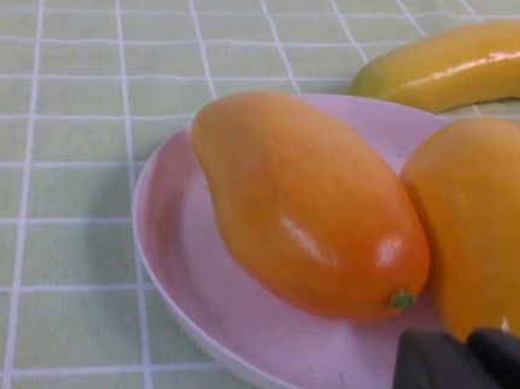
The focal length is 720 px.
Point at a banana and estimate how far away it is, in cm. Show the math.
Position in the image: (487, 61)
Opposite edges: (455, 29), (460, 105)
Apparent size = √((460 - 455)² + (105 - 29)²) = 76 px
True size ≈ 4.3 cm
Distance = focal length × true size / apparent size = 720 × 4.3 / 76 = 40.7 cm
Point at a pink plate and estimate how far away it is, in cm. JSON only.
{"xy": [330, 366], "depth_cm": 26.4}
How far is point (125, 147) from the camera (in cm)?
36.0
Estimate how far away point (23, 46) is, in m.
0.427
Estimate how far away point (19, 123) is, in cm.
36.8
